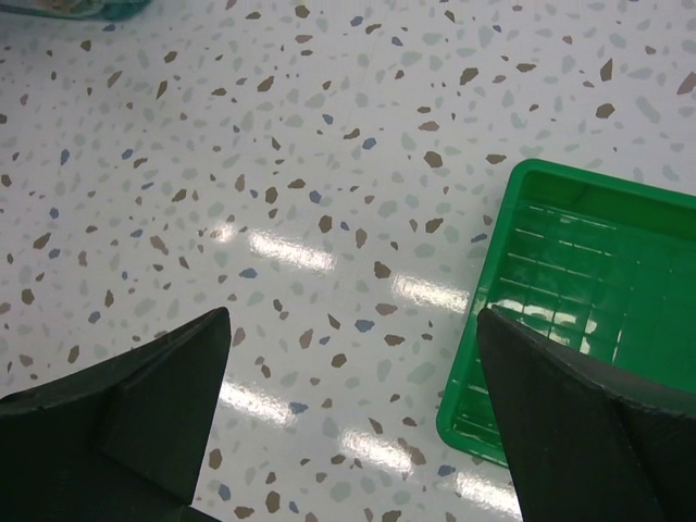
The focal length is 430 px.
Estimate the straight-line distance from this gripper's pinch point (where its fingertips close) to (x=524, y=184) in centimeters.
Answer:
28.1

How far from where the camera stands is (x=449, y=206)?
1.408ft

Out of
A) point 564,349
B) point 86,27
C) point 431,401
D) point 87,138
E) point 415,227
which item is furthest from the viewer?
point 86,27

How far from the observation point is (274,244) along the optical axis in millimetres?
454

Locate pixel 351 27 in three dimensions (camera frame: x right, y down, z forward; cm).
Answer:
(-0.6, -27.8, 49.2)

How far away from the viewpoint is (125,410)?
3.23 inches

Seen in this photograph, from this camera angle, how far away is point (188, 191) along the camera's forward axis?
1.591 feet

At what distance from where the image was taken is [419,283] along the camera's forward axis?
419 millimetres

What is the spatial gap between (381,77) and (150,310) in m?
0.360

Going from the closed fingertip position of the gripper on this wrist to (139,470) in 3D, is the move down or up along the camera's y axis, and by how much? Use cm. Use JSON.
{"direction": "down", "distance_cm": 2.4}

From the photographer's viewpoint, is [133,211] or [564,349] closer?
[564,349]

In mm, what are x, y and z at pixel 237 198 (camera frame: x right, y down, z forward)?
(-132, -76, 472)

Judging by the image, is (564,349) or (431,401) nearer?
(564,349)

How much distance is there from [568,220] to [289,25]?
15.24 inches

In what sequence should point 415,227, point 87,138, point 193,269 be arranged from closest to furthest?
point 415,227 < point 193,269 < point 87,138

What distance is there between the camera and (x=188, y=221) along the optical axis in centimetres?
47.8

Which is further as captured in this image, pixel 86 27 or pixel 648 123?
pixel 86 27

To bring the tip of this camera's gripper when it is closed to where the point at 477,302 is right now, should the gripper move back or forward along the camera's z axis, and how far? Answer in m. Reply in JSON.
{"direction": "forward", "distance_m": 0.195}

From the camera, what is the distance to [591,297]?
38.8 centimetres

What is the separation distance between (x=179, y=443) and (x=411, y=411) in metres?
0.317

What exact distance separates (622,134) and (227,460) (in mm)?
501

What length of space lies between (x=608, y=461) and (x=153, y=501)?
93mm

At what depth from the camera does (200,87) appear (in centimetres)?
51.2

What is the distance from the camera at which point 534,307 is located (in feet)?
1.293

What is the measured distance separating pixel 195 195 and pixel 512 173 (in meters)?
0.338

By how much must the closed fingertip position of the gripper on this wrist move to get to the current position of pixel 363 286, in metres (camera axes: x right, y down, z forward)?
(0.008, 0.001, 0.279)

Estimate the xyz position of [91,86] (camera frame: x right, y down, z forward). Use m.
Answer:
(-0.340, -0.233, 0.543)
